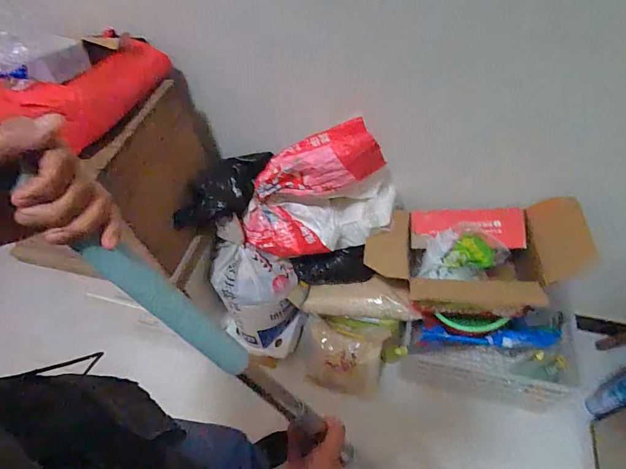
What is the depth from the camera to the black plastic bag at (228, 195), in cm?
100.7
